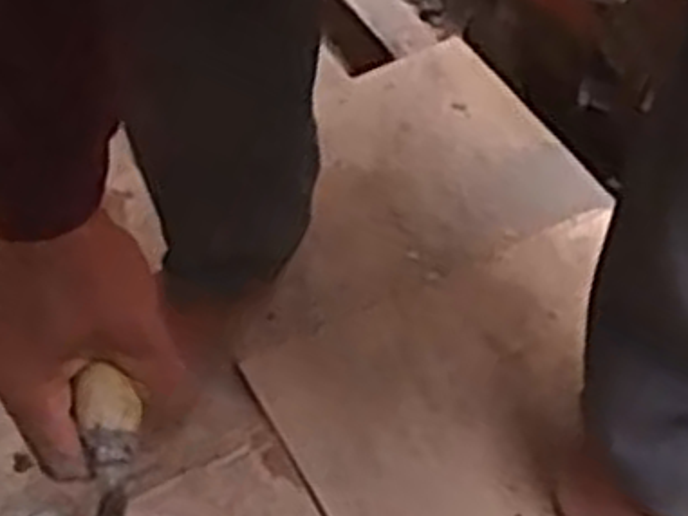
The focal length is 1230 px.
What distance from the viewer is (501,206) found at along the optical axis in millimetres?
917

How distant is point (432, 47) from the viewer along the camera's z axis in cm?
102.6

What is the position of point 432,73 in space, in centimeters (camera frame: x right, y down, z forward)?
(6.4, -14.2, 100.8)

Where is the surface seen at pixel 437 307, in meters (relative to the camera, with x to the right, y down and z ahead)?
(0.061, 0.036, 0.860)

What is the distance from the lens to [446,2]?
109.3 cm

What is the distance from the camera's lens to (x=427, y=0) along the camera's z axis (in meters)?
1.113

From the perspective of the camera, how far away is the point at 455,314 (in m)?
0.858

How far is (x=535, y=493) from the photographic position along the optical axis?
79.2 centimetres

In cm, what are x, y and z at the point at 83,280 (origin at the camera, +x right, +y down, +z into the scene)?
(-10.5, 0.9, 48.9)

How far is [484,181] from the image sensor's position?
936 mm

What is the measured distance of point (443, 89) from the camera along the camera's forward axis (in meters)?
0.996

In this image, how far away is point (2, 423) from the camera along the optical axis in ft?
2.554

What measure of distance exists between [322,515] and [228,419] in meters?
0.088
